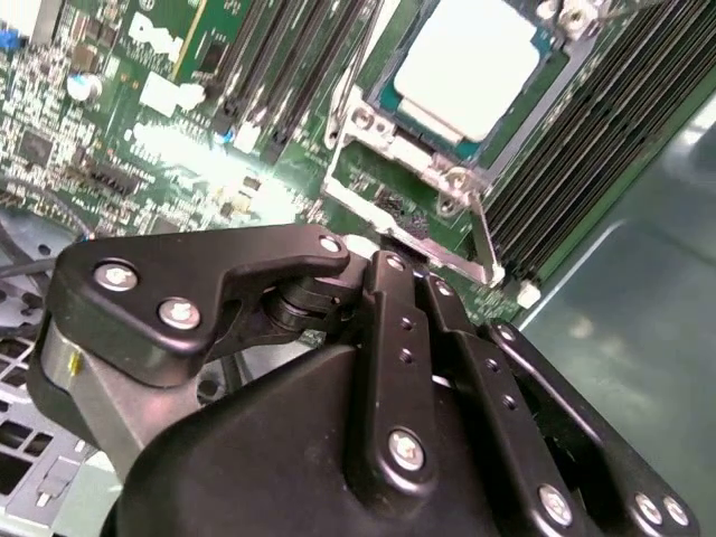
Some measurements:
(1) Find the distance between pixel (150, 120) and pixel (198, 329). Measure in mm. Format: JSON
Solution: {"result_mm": 137}
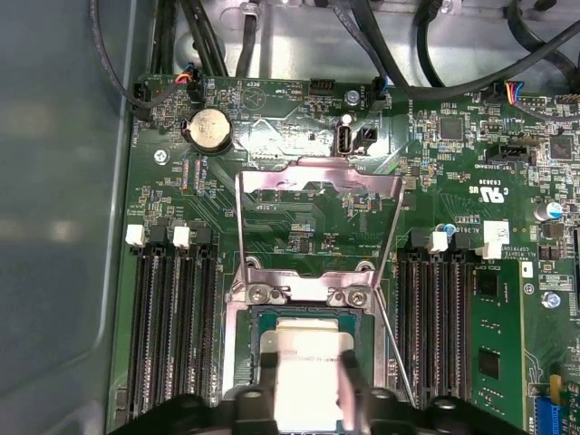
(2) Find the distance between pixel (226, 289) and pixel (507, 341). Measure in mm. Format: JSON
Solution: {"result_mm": 123}
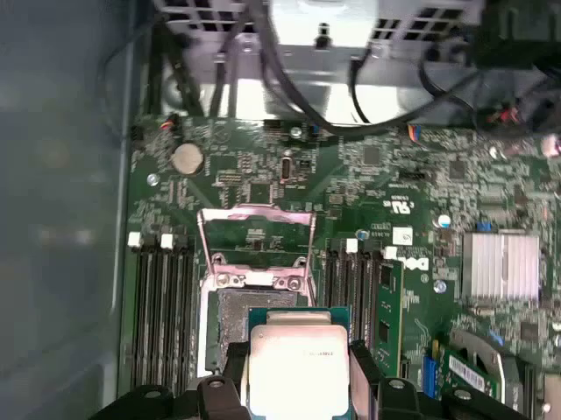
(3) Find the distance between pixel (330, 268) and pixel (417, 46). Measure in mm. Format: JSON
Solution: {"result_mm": 165}
